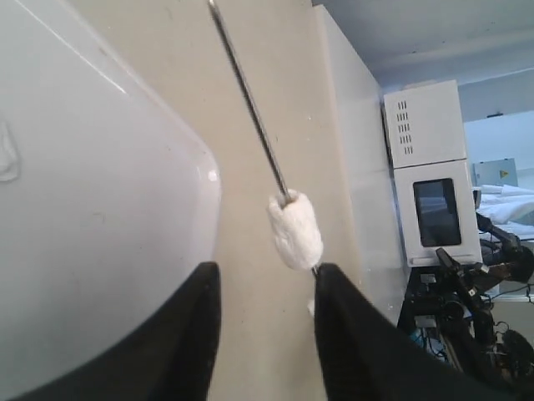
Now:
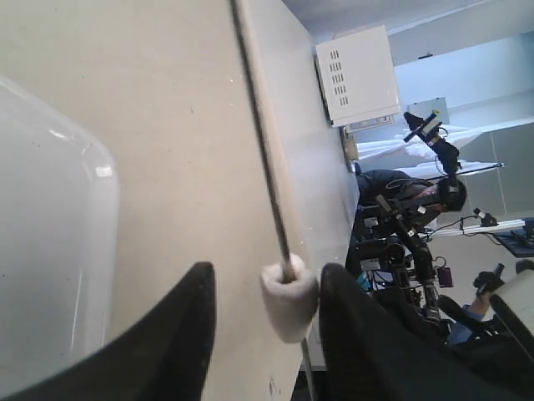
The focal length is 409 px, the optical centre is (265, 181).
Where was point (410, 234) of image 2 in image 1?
[470, 293]
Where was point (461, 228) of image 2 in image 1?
[528, 295]
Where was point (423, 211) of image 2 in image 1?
[486, 271]
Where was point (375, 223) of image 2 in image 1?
[433, 280]
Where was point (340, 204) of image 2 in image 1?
[397, 252]
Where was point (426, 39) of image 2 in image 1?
[497, 99]
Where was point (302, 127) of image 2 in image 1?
[366, 170]
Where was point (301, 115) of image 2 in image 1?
[366, 159]
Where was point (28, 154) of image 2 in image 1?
[164, 152]
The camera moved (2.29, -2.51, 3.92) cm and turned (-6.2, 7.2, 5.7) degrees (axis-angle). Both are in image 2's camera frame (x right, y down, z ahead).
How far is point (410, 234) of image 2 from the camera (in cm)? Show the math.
Match in image 1: (470, 293)
Lens distortion: small
Corrected for the turn = (470, 293) rotated by (6.2, -7.2, -5.7) degrees = (413, 225)
Shift in y = 225 - 234 = -9 px, too small to triangulate
Depth ≈ 131.3 cm
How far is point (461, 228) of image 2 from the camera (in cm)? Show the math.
Match in image 1: (528, 295)
Lens distortion: small
Corrected for the turn = (528, 295) rotated by (6.2, -7.2, -5.7) degrees = (463, 221)
Shift in y = 221 - 228 = -7 px, too small to triangulate
Depth ≈ 155.3 cm
